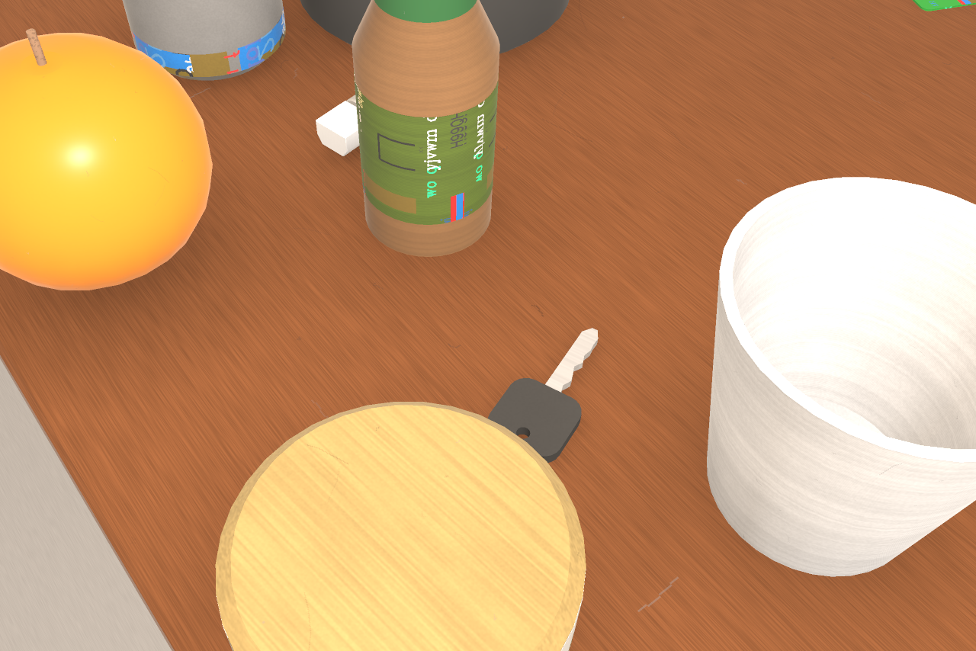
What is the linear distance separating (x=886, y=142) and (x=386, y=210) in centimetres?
19.8

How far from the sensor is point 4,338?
30.5 cm

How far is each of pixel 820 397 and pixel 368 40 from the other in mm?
169

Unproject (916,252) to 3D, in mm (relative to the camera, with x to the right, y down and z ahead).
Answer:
(111, -19, 258)

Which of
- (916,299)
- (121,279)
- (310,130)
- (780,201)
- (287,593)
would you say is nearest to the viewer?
(287,593)

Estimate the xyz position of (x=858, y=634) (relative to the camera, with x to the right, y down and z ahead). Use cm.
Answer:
(9.4, 7.9, 25.3)

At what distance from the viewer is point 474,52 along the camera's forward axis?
0.283 metres

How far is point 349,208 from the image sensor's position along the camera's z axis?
348 millimetres

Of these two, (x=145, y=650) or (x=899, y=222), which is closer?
(x=899, y=222)

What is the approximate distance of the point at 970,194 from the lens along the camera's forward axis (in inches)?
14.34

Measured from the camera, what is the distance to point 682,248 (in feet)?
1.118

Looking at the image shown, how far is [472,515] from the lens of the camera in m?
0.232

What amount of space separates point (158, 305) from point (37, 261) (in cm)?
4.3

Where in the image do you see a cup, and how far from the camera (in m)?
[860, 350], 0.281 m

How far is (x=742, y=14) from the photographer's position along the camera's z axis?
0.436 metres

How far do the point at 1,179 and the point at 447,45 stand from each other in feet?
0.414

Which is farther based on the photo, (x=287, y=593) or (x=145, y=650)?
(x=145, y=650)

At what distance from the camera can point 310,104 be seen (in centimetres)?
38.4
